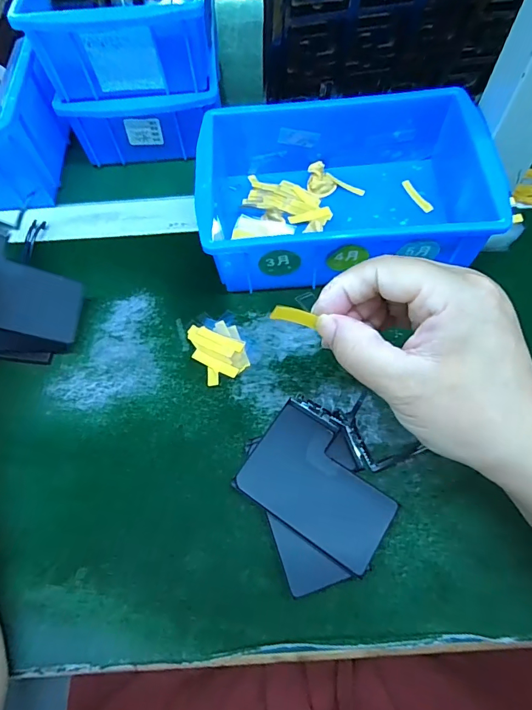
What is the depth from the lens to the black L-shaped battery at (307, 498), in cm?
24.9
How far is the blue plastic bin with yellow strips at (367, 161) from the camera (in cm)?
32.2
